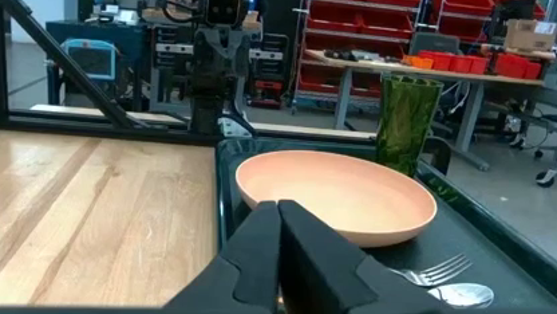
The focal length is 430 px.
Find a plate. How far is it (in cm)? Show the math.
Position in the image: (362, 196)
Endpoints: (244, 161), (426, 224)
Span in the image = √((426 - 244)² + (224 - 161)²) = 193 px
Real span ≈ 23.3 cm
Distance = focal length · real span / span in the image = 430 · 23.3 / 193 = 51.9 cm
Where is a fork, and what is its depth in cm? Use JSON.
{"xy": [431, 277], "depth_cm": 41.8}
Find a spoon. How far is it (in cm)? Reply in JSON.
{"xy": [466, 295], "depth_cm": 37.9}
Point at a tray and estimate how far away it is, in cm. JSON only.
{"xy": [532, 282], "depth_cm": 42.5}
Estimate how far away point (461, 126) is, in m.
3.57
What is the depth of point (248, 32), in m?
0.57
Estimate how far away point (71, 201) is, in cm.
49.3
